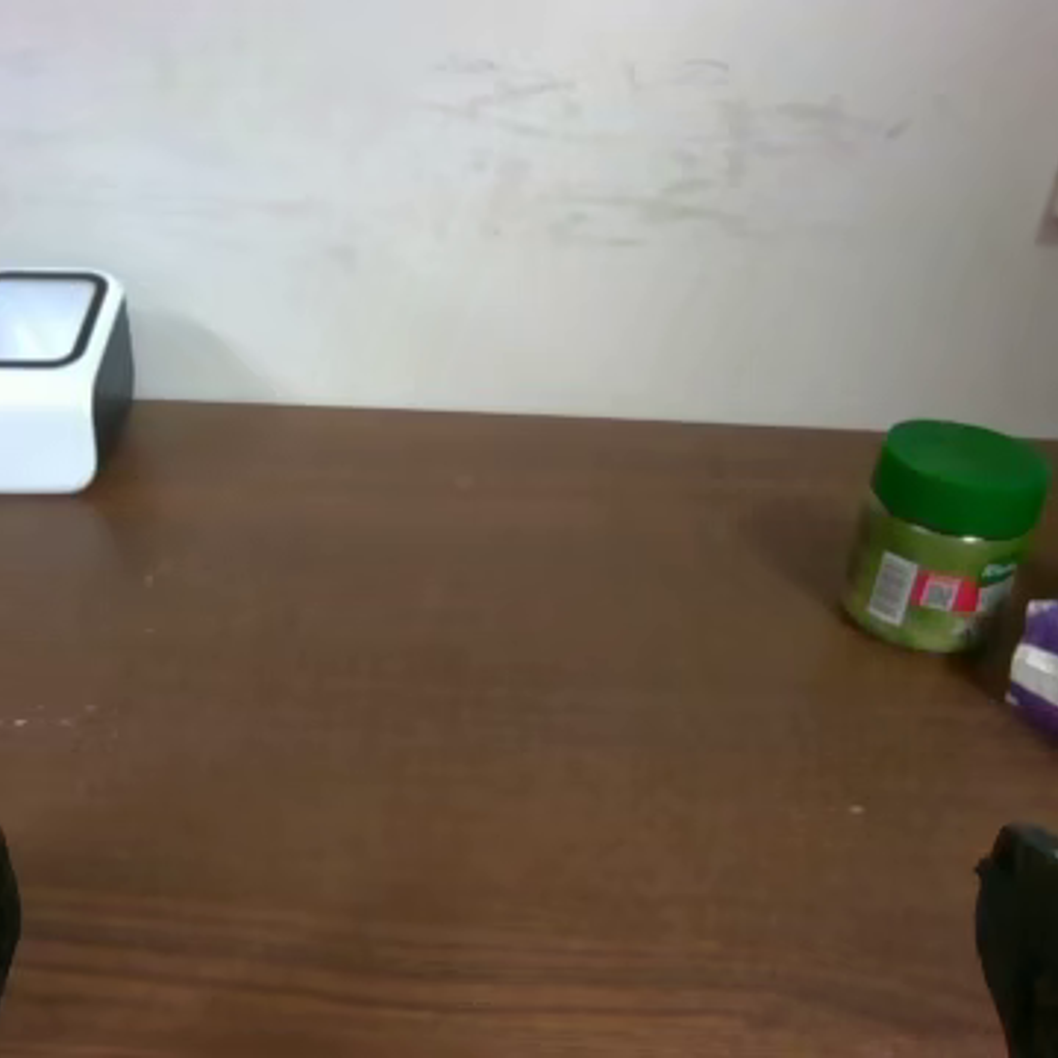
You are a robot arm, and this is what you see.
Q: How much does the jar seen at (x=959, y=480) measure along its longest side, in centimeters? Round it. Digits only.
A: 10
